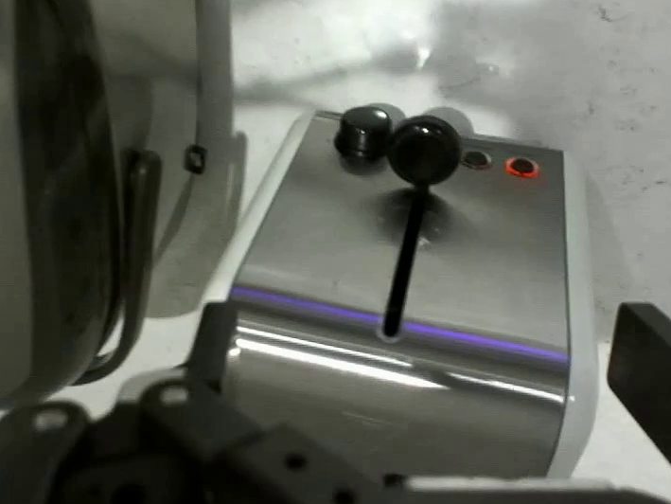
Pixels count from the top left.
Tell me how far it is between the black dial at (363, 132) and the toaster at (486, 259). A rough figure will do.
4 in
Does the black dial at (363, 132) fall at a range of less than 6.1 in from the camera? Reply YES or NO.
NO
Can you tell me whether the narrow track at (406, 259) or the small button at (476, 159) is closer to the camera?
The narrow track
